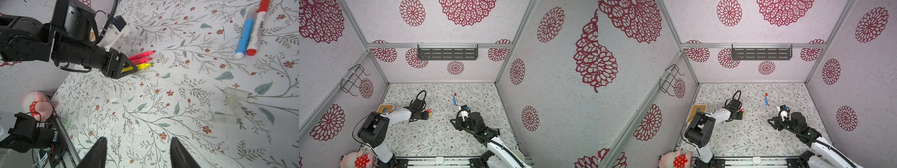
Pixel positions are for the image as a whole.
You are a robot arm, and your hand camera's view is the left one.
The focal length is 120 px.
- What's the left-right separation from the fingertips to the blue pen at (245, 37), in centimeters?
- 23.9 centimeters right
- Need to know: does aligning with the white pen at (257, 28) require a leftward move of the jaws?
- No
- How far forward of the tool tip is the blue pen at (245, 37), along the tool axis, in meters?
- ~0.200 meters
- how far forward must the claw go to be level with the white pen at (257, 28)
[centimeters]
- ~20.1 centimeters
